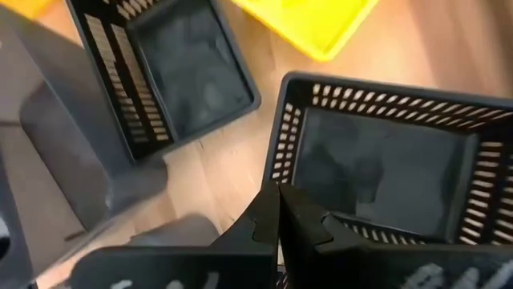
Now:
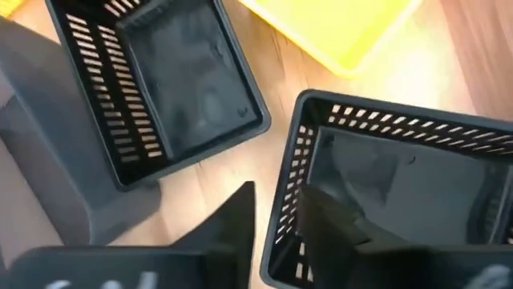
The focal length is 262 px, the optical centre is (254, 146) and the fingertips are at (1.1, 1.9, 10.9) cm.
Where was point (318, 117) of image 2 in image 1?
[304, 99]
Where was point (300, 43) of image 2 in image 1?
[285, 34]
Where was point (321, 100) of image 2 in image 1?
[303, 81]
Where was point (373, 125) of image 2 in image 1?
[350, 104]
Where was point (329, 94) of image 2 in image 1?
[309, 74]
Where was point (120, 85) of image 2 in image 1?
[132, 78]
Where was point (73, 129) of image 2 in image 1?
[92, 114]
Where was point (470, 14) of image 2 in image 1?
[430, 3]
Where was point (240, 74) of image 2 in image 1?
[236, 64]
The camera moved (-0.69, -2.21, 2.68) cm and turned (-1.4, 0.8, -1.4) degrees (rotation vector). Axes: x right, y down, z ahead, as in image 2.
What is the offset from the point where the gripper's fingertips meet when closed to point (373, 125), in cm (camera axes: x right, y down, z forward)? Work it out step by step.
In image 1: (350, 104)
Lens distortion: small
With the camera's turn undone = (350, 104) rotated by (1.4, -0.8, 1.4) degrees = (347, 100)
Disparity in x = 347 - 373 = -26 px
Pixels from centre = 347 - 254 = 93 px
Depth = (focal length * move right - pixels from centre * move ahead) / disparity = (262 * (-0.69) - 93 * 2.68) / (-26) = (-180.78 - 249.24) / (-26) = -430.02 / (-26) = 16.5 cm
Right of the camera = (x - centre x) * depth / focal length = (373 - 254) * 16.5 / 262 = 7.5 cm
Down from the camera = (y - centre y) * depth / focal length = (125 - 146) * 16.5 / 262 = -1.3 cm
Offset = (right, down, depth) - fingertips = (7.5, -1.3, 16.5) - (1.1, 1.9, 10.9) = (6.4, -3.2, 5.6) cm
If I closed now, would that point be between the fingertips? no
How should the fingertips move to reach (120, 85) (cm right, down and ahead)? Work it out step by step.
In image 1: (132, 78)
Lens distortion: small
With the camera's turn undone = (132, 78) rotated by (1.4, -0.8, 1.4) degrees = (128, 68)
Disparity in y = 68 - 85 = -17 px
Pixels from centre = 68 - 146 = -78 px
Depth = (focal length * move down - pixels from centre * move ahead) / disparity = (262 * (-2.21) - (-78) * 2.68) / (-17) = (-579.02 - (-209.04)) / (-17) = -369.98 / (-17) = 21.8 cm
Right of the camera ~ -11.3 cm
Down from the camera ~ -5.1 cm
Offset = (right, down, depth) - fingertips = (-11.3, -5.1, 21.8) - (1.1, 1.9, 10.9) = (-12.4, -7.0, 10.9) cm
If I closed now, would that point be between the fingertips? no
